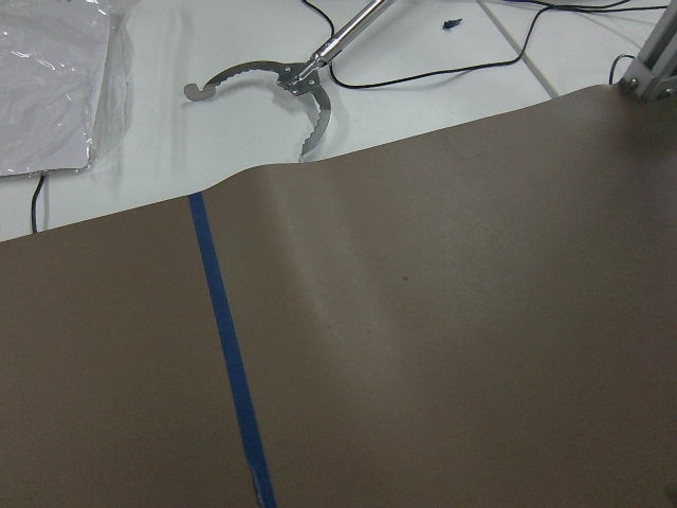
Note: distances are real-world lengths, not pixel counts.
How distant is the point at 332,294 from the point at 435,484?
4.96 inches

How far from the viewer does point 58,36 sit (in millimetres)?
604

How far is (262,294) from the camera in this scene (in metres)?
0.321

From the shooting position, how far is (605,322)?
312mm

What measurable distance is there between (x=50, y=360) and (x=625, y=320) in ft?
1.179

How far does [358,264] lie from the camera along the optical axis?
334 millimetres

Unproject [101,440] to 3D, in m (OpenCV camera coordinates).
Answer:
(-0.134, 0.103, 0.276)

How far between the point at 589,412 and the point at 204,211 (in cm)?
28.0

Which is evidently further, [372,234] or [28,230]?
[28,230]

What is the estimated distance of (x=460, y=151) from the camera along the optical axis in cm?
38.5

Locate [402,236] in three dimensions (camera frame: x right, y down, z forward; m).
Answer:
(0.044, -0.014, 0.345)

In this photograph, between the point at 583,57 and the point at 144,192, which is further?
the point at 583,57

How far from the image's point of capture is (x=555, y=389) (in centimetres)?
29.0

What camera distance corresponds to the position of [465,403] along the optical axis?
0.286 metres

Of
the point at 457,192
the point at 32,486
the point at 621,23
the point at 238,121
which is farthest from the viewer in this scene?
the point at 621,23

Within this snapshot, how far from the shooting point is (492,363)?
11.76 inches

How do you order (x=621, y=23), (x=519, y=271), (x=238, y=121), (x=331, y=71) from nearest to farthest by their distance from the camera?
(x=519, y=271) → (x=238, y=121) → (x=331, y=71) → (x=621, y=23)

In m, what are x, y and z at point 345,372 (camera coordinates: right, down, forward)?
(0.004, 0.069, 0.296)

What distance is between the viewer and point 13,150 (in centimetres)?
51.7

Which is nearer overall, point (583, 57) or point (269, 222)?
point (269, 222)

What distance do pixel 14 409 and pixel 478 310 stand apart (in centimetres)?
28.5

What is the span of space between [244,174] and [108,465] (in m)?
0.209

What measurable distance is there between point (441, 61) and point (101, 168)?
0.410 metres
